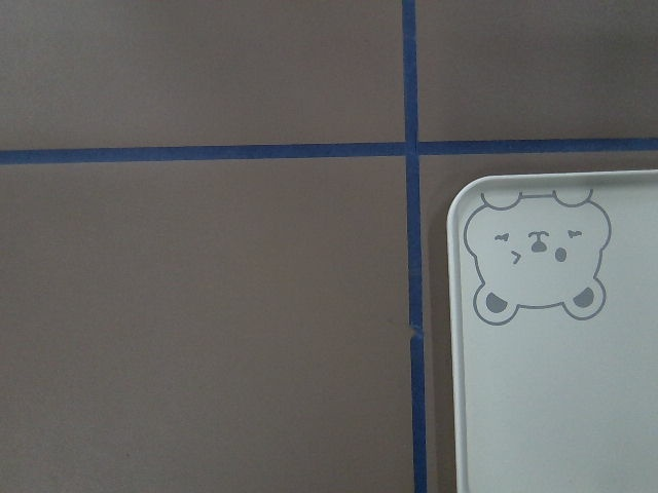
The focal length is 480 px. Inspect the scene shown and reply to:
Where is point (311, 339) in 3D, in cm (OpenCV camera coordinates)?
(-1.4, 6.7, 35.3)

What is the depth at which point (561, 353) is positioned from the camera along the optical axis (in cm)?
36.0

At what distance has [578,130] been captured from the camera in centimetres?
35.8

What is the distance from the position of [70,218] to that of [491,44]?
1.088 ft

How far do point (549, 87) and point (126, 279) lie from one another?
13.44 inches

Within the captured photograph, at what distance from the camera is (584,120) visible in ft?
1.174

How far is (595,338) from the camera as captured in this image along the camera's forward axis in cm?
36.1

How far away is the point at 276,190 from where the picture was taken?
0.348 metres

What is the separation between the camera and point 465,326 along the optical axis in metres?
0.356

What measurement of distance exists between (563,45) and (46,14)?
376mm

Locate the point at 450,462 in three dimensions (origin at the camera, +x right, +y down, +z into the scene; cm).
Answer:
(9.1, 16.1, 35.9)

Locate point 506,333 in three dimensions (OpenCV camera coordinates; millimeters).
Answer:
(132, 63, 358)

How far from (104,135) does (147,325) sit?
0.459 ft

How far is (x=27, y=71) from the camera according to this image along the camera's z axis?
13.27 inches

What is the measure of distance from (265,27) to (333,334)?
0.228 metres

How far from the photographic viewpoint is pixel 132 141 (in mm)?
342

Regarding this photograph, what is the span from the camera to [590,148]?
359mm

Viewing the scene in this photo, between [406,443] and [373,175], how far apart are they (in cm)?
20.2
